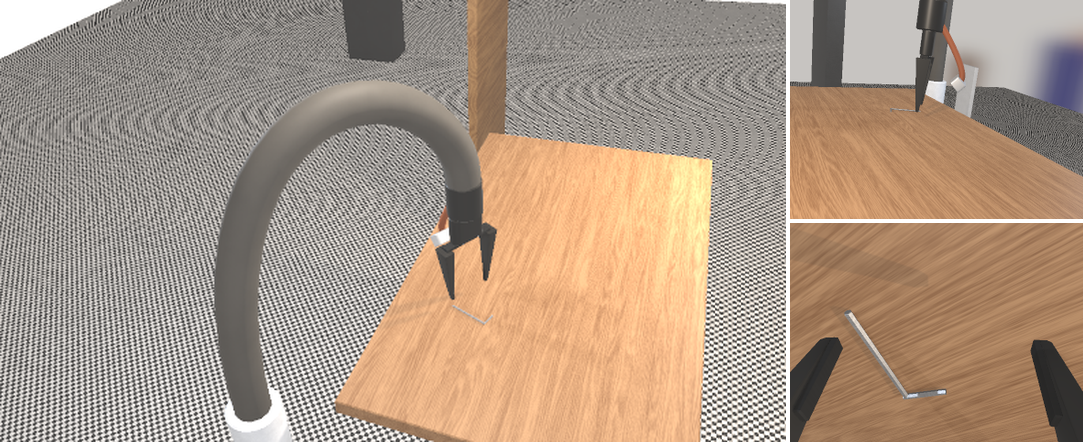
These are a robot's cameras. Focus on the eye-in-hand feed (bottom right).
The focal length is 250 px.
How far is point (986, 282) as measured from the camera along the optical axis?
97 millimetres

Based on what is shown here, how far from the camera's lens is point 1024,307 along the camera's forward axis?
0.105 m

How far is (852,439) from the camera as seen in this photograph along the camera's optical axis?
219mm

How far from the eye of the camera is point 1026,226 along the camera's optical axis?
3.11 inches

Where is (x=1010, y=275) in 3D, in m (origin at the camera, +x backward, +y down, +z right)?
(-0.094, -0.022, 0.029)

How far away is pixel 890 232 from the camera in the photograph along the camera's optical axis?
0.084m

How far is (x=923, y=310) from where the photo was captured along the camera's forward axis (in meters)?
0.110

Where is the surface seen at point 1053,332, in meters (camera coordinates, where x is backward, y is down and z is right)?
(-0.115, 0.000, 0.056)

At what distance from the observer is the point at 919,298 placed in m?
0.105

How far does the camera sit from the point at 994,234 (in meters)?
0.082

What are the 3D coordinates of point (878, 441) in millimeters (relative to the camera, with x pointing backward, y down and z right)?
(-220, 90, -47)

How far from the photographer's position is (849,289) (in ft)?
0.339
